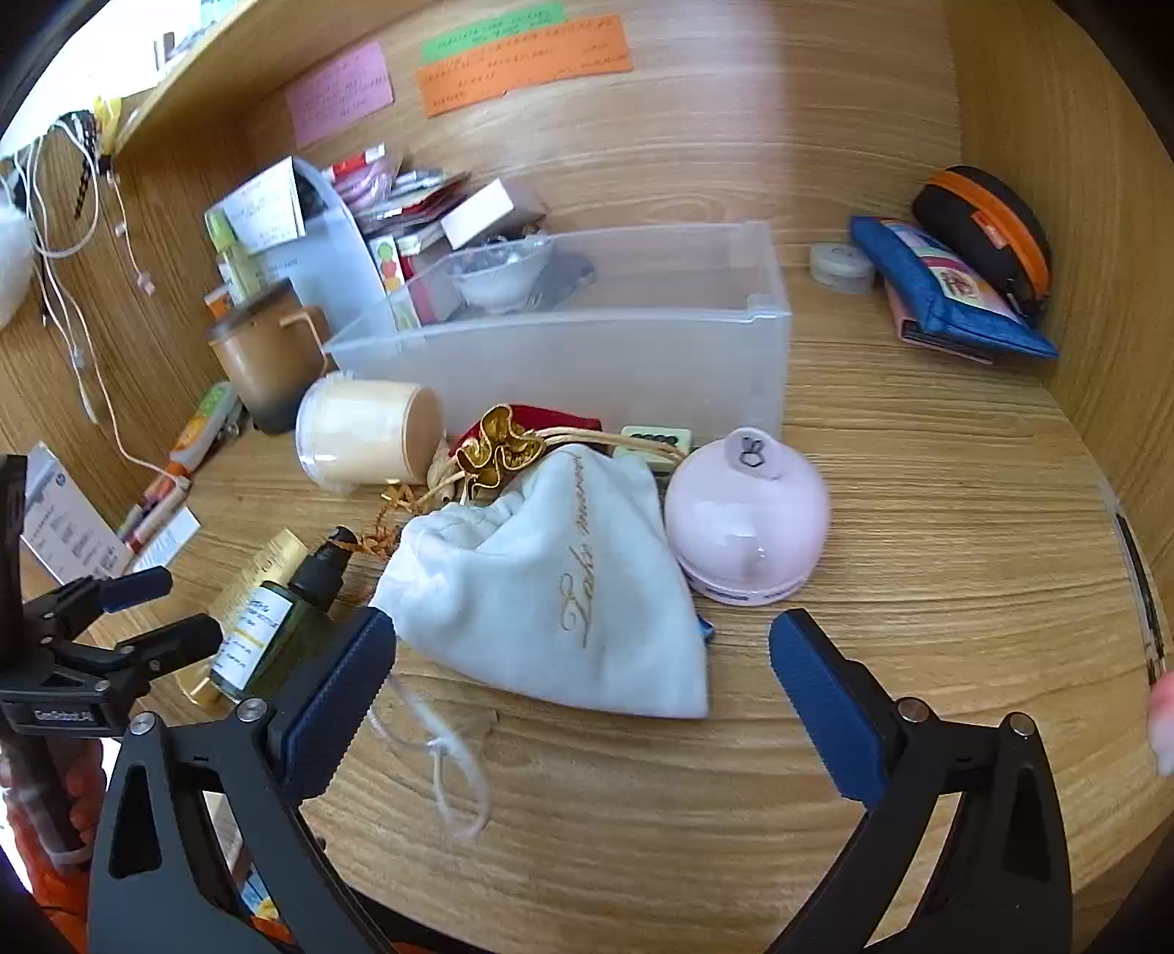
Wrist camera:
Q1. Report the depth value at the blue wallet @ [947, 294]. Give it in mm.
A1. 189 mm

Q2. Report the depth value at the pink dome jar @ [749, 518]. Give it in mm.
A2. 133 mm

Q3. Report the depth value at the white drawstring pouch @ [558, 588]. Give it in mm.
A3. 122 mm

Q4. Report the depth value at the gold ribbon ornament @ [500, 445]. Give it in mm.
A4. 167 mm

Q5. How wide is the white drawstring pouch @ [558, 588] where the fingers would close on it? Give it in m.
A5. 0.089 m

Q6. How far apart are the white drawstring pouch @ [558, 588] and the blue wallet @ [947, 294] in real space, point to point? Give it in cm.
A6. 28.1 cm

